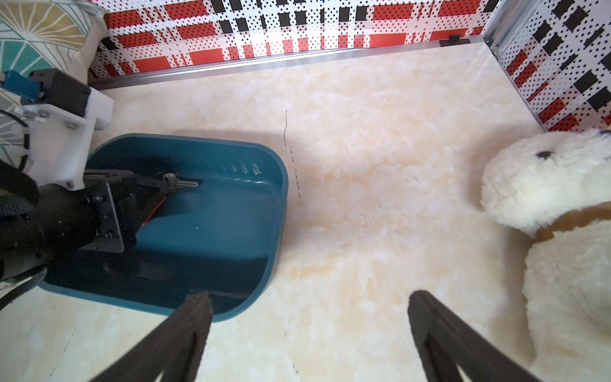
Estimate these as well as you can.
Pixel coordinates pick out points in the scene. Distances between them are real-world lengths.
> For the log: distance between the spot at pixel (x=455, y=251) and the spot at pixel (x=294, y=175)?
212 mm
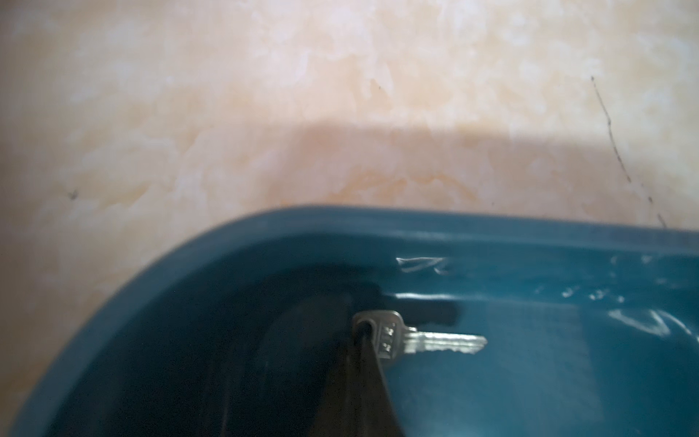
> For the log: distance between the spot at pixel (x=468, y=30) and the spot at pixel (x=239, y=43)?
138 mm
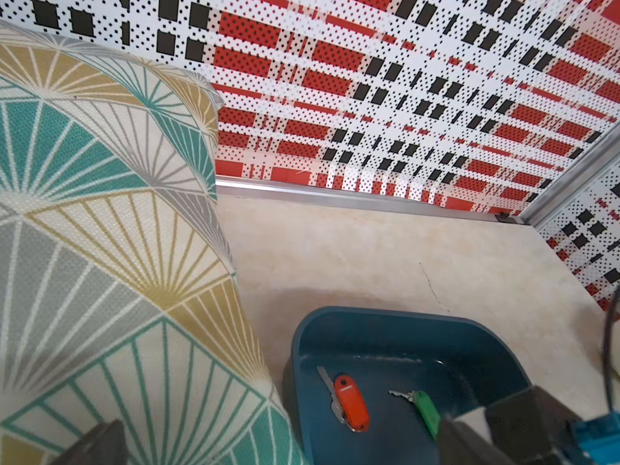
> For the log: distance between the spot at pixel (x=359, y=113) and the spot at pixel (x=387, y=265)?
213 mm
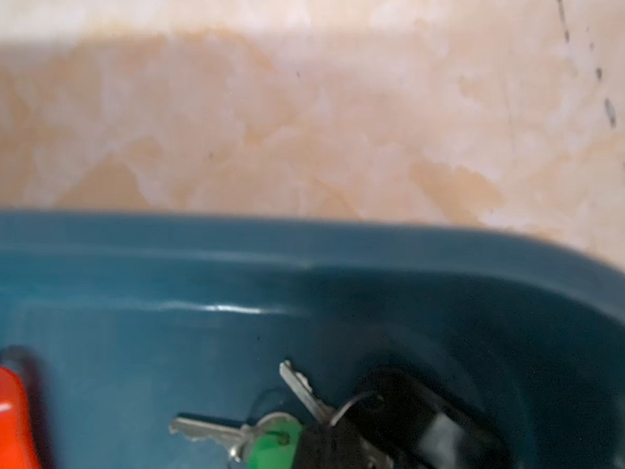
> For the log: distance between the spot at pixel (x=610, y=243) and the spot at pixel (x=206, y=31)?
144 mm
